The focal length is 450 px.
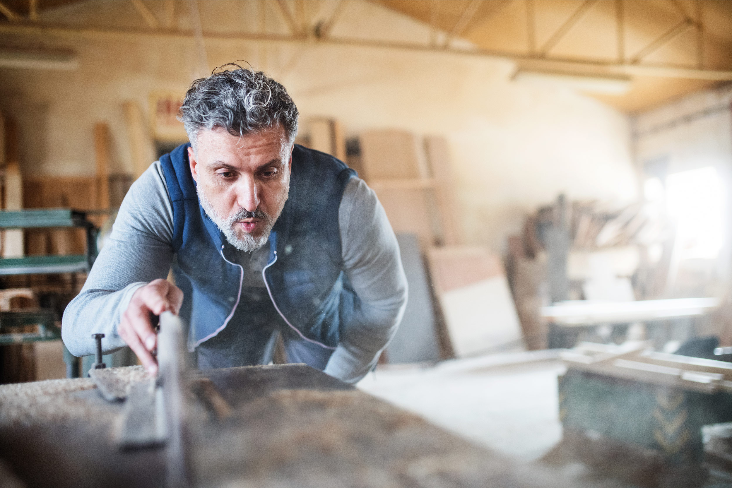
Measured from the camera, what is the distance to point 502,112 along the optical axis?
13.5 feet

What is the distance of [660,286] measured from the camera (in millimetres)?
3885

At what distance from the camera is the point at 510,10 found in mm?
3268

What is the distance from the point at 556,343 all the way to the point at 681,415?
6.47ft

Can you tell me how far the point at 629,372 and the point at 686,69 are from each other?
2812 millimetres

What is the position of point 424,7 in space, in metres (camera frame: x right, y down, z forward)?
(0.46, -1.86, 3.51)

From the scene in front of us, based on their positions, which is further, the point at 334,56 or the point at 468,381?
the point at 334,56

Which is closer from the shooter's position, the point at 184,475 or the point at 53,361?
the point at 184,475

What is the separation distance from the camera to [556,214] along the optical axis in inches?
150

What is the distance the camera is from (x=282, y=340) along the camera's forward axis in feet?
3.08

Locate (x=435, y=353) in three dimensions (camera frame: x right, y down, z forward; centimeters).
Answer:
(49, 77, 318)

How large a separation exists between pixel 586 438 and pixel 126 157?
3.34 meters

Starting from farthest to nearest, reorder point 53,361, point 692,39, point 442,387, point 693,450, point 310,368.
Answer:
1. point 692,39
2. point 442,387
3. point 53,361
4. point 693,450
5. point 310,368

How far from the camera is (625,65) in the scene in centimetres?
327

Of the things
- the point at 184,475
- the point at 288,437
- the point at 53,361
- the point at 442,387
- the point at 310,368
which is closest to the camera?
the point at 184,475

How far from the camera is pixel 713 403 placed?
1693mm

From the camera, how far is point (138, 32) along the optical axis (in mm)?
2680

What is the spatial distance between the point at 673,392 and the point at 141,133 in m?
3.38

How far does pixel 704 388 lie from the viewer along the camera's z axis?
1631 millimetres

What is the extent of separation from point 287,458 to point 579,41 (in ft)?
12.8

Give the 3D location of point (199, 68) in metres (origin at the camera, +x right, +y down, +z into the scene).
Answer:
(-1.10, -1.16, 2.95)

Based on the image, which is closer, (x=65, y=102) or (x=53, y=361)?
(x=53, y=361)

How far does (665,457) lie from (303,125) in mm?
3109
